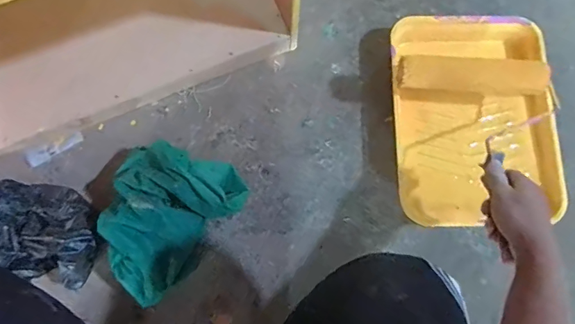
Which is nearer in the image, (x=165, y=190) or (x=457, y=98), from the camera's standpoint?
(x=165, y=190)

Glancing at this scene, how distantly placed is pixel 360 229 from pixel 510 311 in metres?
0.33

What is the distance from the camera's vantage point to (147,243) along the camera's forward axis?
69.7 centimetres

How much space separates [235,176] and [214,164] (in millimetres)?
44

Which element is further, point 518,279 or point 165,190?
point 165,190

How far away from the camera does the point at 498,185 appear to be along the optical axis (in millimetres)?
585

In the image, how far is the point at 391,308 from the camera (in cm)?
40.9

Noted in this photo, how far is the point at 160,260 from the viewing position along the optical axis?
0.71 m

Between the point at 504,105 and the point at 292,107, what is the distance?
40.7cm

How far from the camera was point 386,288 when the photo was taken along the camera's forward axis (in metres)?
0.42

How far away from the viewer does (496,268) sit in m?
0.77

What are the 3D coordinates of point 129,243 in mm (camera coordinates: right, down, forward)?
(-257, 132, 691)

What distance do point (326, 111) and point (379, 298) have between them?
47.5 centimetres

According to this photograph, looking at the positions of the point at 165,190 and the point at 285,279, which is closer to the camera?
the point at 165,190

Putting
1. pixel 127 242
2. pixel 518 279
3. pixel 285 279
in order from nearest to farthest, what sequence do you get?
pixel 518 279 < pixel 127 242 < pixel 285 279

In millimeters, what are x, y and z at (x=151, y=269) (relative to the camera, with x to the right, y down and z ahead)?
(-225, 176, 706)

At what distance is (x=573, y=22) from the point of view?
0.87m

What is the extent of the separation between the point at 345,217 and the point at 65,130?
56.3cm

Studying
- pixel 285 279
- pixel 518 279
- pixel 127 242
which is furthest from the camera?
pixel 285 279

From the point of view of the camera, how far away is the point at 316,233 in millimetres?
797

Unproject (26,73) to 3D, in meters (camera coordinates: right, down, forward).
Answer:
(-0.483, -0.163, 0.755)

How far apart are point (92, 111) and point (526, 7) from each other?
908mm

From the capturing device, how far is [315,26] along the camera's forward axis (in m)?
0.86
